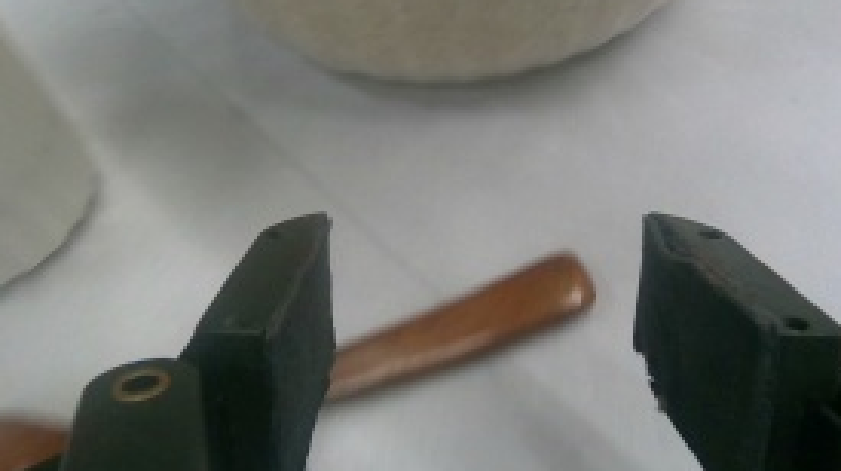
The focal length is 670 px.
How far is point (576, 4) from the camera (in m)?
0.162
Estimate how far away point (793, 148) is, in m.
0.173
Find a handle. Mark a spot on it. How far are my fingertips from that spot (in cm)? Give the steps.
Where the fingertips would meet: at (479, 279), depth ~ 11.2 cm
Handle: at (469, 322), depth ~ 15.3 cm
Ahead = object depth - fingertip depth = 15.3 - 11.2 = 4.1 cm
Right of the fingertips ~ 0.1 cm
Down from the fingertips ~ 1.3 cm
Distance = sqrt(ahead**2 + right**2 + down**2) = sqrt(4.1**2 + 0.1**2 + 1.3**2) = 4.3 cm
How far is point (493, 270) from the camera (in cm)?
16.3
